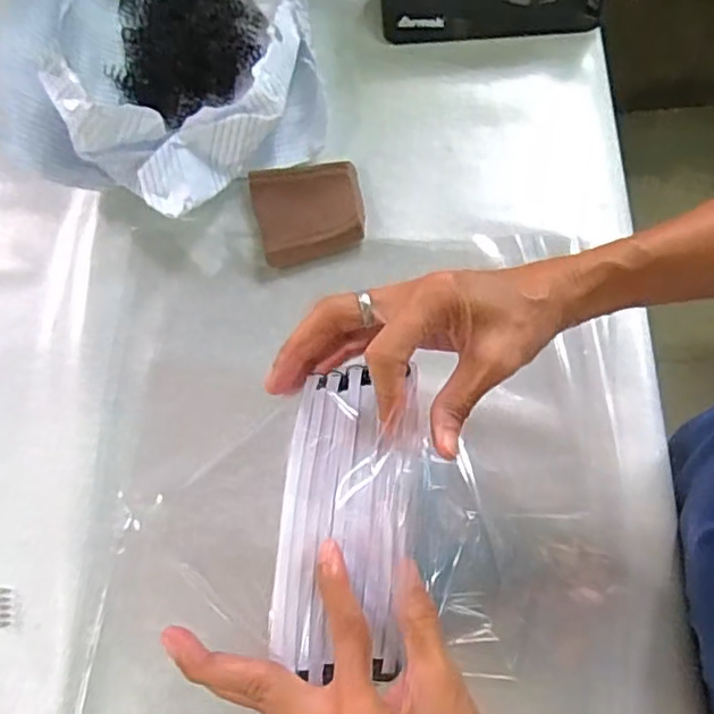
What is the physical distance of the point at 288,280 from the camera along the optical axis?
0.597 meters

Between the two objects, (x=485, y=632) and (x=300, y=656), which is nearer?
(x=300, y=656)

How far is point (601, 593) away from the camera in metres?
0.467

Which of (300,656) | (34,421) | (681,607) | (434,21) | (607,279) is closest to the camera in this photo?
(300,656)

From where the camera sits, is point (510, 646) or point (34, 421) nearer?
point (510, 646)

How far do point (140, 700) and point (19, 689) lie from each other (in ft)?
0.297

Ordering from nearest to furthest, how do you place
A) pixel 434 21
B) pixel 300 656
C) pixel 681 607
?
pixel 300 656, pixel 681 607, pixel 434 21

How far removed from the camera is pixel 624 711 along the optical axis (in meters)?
0.438

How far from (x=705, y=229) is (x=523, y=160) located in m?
0.292

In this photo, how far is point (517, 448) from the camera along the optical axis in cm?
52.5

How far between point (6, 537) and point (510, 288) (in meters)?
0.448

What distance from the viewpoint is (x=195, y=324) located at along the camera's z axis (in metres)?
0.599

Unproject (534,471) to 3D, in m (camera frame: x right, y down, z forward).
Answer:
(0.144, 0.094, 0.517)

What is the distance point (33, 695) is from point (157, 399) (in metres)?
0.239

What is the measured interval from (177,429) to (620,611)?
14.83 inches

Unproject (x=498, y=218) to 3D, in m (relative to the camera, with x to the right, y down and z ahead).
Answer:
(0.130, -0.119, 0.603)

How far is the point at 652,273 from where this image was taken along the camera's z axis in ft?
1.145

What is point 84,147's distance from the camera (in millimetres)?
590

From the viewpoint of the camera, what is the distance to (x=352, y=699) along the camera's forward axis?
27.0cm

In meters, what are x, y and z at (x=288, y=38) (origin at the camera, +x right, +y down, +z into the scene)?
(-0.051, -0.266, 0.623)

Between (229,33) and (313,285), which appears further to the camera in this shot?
(229,33)

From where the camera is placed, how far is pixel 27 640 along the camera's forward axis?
522mm

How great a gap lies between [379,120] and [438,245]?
0.131m
